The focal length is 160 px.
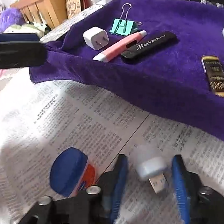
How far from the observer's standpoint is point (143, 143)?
13.3 centimetres

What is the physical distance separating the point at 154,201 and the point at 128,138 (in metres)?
0.058

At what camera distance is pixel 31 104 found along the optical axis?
21.2cm

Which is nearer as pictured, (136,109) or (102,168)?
(102,168)

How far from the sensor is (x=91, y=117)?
167 mm

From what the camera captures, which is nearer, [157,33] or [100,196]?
[100,196]

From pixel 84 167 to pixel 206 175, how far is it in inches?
3.52

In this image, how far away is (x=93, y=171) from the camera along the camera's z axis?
0.391 feet

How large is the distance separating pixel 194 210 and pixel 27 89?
26.2 centimetres

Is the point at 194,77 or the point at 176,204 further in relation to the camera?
the point at 194,77

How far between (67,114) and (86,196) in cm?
11.7

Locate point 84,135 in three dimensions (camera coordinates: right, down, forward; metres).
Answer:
(-0.027, 0.023, 0.156)

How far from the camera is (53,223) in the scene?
0.063 meters

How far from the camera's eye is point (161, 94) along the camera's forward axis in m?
0.122

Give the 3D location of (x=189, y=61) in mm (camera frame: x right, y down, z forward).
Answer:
(86, -60, 167)

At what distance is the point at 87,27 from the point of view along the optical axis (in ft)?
0.825

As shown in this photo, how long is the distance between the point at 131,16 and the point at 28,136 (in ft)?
0.855

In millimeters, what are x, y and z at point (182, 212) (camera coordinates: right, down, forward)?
(34, 52, 67)

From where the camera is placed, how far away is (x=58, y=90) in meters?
0.208

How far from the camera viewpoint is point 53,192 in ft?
0.425

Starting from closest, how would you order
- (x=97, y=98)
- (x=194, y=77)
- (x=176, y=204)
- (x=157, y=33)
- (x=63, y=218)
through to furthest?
(x=63, y=218), (x=176, y=204), (x=194, y=77), (x=97, y=98), (x=157, y=33)

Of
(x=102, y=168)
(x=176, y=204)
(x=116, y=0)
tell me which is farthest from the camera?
(x=116, y=0)

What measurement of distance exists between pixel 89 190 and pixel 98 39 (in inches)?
7.90
